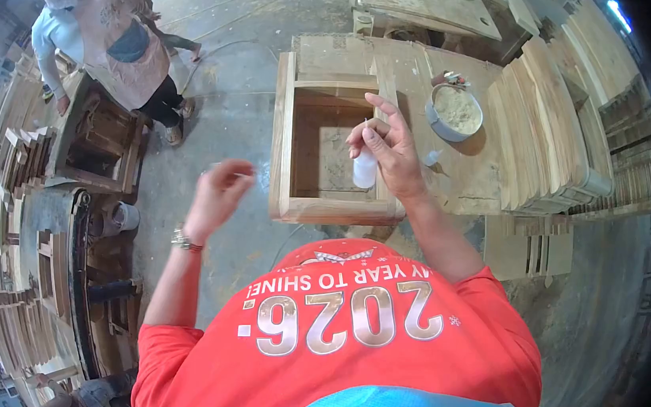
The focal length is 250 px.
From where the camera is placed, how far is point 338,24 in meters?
1.631

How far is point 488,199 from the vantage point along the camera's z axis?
26.50 inches

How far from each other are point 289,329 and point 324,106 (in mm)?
617

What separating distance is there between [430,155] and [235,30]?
75.27 inches

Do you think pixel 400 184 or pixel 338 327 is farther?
pixel 400 184

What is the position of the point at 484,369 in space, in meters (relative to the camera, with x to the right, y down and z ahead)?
(0.151, 0.147, 0.148)

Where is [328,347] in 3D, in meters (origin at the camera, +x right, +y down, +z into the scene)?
(0.006, 0.137, 0.204)

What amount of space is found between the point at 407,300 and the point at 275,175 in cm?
39.2

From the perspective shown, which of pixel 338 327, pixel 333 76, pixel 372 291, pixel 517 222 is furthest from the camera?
pixel 517 222

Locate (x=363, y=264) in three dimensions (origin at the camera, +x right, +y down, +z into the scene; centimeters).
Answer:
(4.7, 7.4, 29.1)

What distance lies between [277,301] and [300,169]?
1.516ft

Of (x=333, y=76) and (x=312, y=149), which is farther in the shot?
(x=312, y=149)

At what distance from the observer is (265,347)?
20.0 centimetres

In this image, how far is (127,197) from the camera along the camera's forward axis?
1341mm

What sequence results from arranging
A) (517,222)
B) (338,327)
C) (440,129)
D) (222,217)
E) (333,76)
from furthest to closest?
(517,222), (440,129), (333,76), (222,217), (338,327)

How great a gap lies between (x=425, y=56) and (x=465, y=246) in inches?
29.64

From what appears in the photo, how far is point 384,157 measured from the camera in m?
0.300

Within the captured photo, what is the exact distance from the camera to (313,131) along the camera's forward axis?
0.680 meters

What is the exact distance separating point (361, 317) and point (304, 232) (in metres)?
1.141

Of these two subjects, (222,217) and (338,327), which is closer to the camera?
(338,327)

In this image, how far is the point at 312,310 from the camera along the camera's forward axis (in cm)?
23.8

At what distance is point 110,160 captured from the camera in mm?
1120

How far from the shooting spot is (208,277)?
1.323 metres
